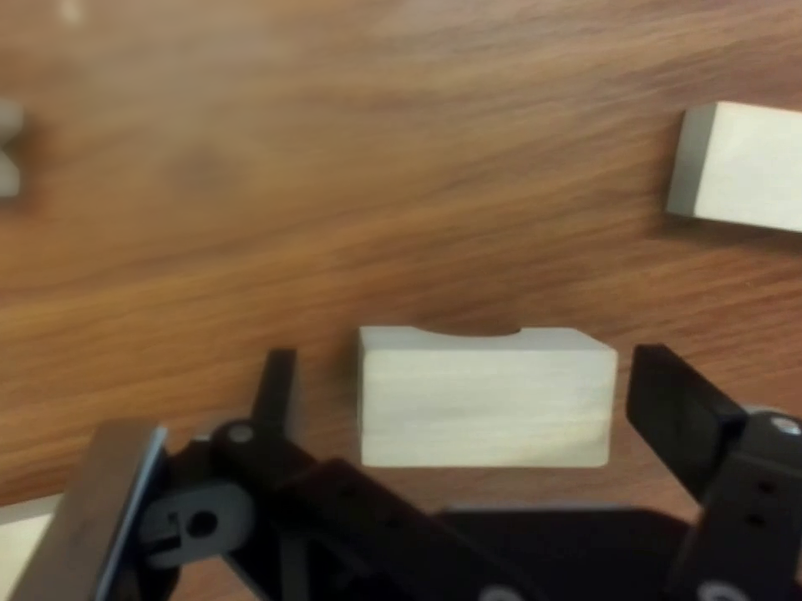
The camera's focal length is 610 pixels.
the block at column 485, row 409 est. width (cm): 3.3
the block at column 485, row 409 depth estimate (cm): 15.4
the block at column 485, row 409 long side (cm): 6.4
